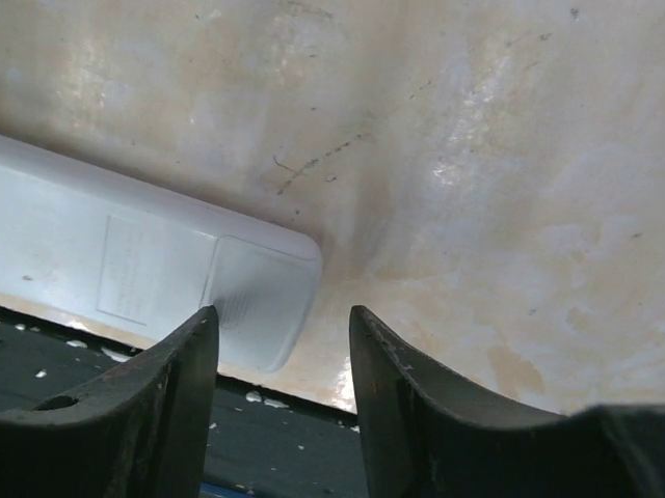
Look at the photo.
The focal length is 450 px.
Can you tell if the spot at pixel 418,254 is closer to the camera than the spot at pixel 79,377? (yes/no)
Yes
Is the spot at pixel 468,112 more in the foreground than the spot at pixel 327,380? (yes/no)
Yes
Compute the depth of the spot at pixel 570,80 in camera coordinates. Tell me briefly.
The camera sees the spot at pixel 570,80 at a depth of 13.0 centimetres.
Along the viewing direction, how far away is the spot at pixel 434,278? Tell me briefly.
Seen from the camera, the spot at pixel 434,278 lies at a depth of 15.9 centimetres.
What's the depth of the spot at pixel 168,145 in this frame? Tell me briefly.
Looking through the camera, the spot at pixel 168,145 is about 14.0 centimetres away.
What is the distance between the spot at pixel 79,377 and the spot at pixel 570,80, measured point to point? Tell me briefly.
Going straight from the spot at pixel 79,377 to the spot at pixel 570,80 covers 21.0 centimetres.
